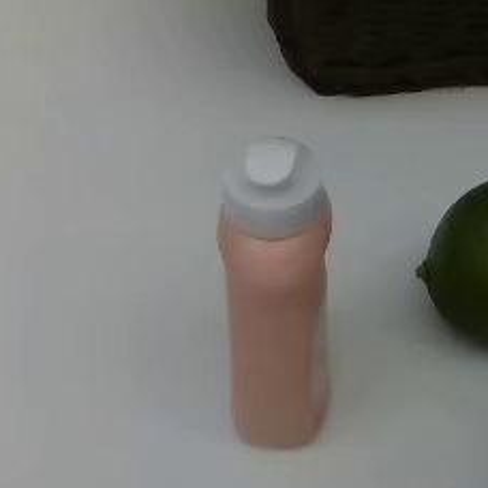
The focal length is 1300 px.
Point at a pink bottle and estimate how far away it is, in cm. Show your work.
Pixel: (272, 215)
Endpoints: (227, 293), (324, 293)
Apparent size = 324 - 227 = 97 px
True size: about 2.8 cm
Depth = focal length * true size / apparent size = 1300 * 2.8 / 97 = 37.5 cm
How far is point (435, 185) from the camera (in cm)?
51.5
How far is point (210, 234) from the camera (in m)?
0.50
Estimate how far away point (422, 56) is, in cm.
52.3
